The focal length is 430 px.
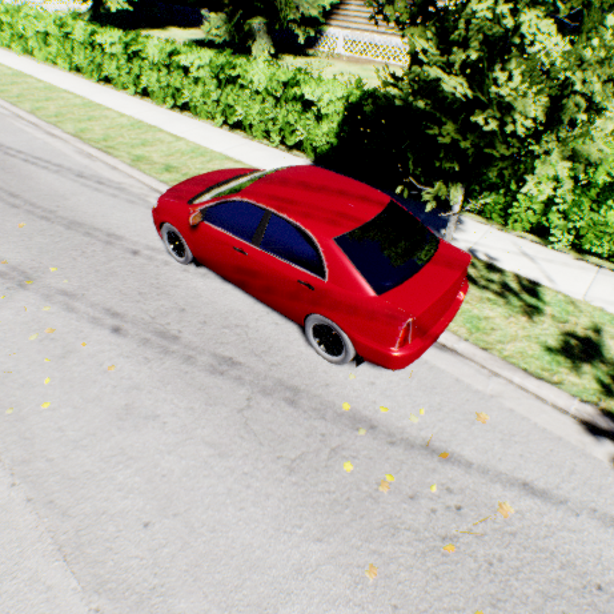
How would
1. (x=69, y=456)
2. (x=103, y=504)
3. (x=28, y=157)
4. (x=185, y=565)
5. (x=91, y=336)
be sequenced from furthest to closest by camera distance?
1. (x=28, y=157)
2. (x=91, y=336)
3. (x=69, y=456)
4. (x=103, y=504)
5. (x=185, y=565)

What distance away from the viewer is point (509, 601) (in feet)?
12.1

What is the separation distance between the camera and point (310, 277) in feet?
16.0

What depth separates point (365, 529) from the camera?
4008 millimetres

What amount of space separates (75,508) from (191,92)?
35.3 ft

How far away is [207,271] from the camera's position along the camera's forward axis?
6.65m

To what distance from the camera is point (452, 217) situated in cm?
583

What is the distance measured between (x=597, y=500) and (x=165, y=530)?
3992 mm

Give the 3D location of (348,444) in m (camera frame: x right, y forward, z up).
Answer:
(0.42, 4.60, -1.39)

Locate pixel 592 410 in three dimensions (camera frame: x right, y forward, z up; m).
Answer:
(3.12, 4.93, -1.11)

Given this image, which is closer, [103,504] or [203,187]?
[103,504]

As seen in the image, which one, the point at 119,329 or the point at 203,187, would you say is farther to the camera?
the point at 203,187

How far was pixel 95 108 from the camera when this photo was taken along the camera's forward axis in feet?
39.7

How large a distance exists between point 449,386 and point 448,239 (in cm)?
210

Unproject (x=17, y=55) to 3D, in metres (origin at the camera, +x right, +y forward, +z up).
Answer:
(-12.54, 17.04, 10.92)

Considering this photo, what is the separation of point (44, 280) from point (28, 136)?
267 inches

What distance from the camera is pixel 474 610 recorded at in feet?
11.9

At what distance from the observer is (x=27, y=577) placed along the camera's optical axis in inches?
141

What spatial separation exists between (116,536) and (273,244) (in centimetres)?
326

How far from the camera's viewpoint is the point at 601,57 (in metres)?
3.89

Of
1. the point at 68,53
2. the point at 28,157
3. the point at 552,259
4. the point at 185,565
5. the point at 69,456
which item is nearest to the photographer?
the point at 185,565

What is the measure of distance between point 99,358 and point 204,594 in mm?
2897

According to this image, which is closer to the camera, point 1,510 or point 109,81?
point 1,510
